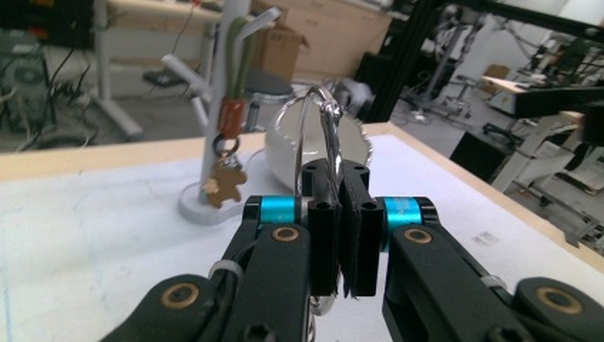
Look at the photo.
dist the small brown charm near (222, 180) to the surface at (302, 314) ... 0.3 meters.
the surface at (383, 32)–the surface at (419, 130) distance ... 1.3 meters.
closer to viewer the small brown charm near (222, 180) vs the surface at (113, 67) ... The small brown charm near (222, 180).
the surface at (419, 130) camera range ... 2.9 meters.
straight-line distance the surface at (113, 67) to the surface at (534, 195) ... 3.2 meters.
